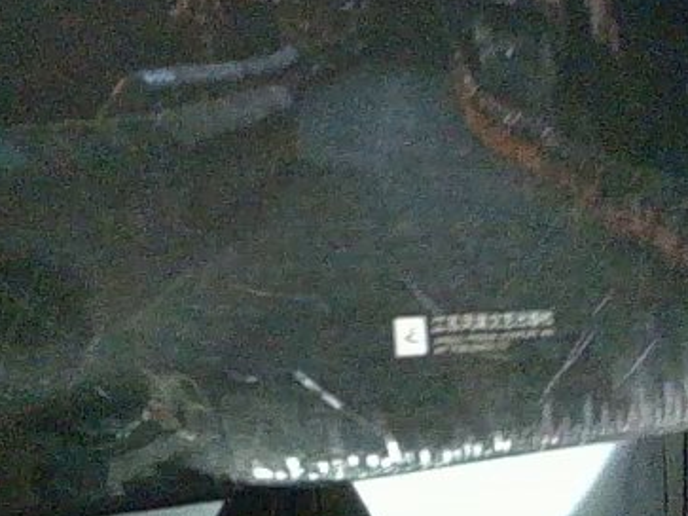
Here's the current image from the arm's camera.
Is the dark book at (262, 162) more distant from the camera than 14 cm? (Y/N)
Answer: N
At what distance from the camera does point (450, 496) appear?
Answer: 15.8 cm
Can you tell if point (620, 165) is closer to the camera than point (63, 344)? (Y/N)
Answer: N
